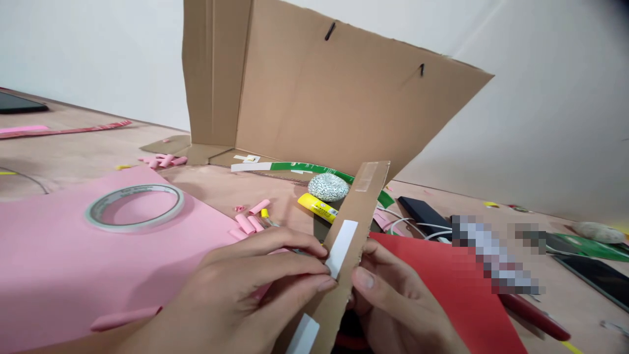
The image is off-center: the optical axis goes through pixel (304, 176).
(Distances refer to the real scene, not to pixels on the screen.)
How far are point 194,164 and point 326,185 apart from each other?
0.885ft

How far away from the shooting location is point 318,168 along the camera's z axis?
38.3 cm

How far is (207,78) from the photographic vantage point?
27.4cm

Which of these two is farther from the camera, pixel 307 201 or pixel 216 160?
pixel 216 160

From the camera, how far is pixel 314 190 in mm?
288

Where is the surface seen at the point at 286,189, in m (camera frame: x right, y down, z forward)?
(-0.038, 0.036, 0.320)

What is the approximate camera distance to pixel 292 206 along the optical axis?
284mm

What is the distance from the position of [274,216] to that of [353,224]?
0.14 metres

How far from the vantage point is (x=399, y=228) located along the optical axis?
311 millimetres

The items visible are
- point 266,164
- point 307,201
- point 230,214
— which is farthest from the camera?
point 266,164

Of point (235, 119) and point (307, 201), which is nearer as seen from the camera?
point (307, 201)

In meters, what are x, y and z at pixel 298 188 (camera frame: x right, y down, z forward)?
(-0.012, 0.036, 0.333)

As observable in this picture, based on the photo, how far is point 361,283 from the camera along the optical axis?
11.8 cm

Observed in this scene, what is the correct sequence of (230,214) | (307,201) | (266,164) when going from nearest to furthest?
(230,214), (307,201), (266,164)

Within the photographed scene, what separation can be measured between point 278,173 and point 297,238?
0.24 metres

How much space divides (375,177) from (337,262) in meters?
0.13

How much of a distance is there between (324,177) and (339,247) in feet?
0.58

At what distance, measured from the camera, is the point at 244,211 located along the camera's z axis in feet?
0.81

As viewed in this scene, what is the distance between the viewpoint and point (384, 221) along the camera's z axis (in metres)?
0.32

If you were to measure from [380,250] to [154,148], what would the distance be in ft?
1.52

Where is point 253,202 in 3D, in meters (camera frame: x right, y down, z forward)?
(-0.088, 0.061, 0.271)

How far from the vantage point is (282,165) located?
349 mm

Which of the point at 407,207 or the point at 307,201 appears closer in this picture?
the point at 307,201
